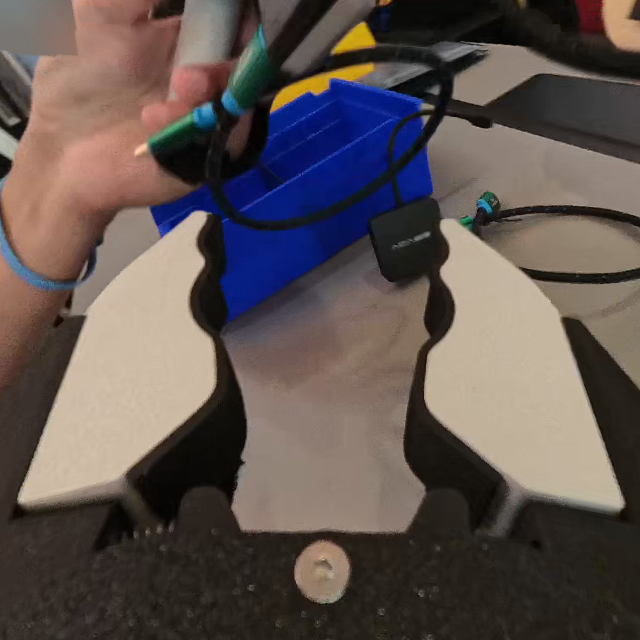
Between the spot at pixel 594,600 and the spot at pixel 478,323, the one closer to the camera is the spot at pixel 594,600.
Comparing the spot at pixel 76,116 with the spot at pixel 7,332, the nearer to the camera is the spot at pixel 76,116.
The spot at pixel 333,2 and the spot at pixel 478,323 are 85 millimetres apart.
